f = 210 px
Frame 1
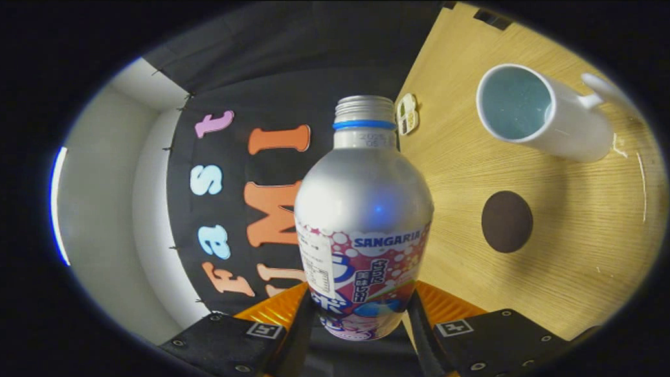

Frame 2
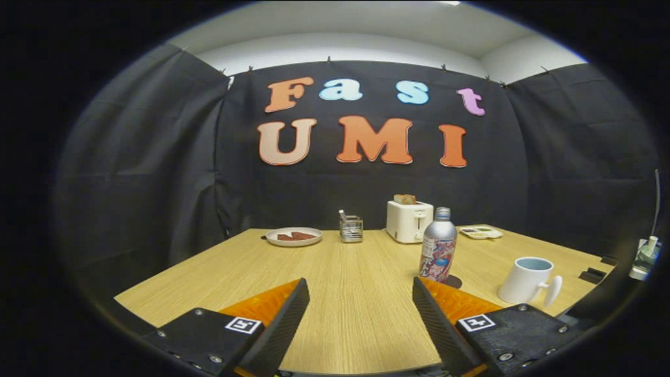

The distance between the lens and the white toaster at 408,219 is 60 centimetres.
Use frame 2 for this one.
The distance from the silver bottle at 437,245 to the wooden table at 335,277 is 22 centimetres.
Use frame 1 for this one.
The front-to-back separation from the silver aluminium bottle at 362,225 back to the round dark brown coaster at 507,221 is 10 centimetres.
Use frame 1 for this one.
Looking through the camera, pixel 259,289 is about 80 centimetres away.
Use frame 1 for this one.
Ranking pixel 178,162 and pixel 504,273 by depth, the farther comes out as pixel 178,162.
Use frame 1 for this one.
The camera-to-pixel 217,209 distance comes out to 77 centimetres.
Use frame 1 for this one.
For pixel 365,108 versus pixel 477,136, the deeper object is pixel 477,136.
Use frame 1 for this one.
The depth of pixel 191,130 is 76 centimetres.
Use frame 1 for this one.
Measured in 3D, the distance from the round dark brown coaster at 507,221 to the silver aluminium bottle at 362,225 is 20 centimetres.
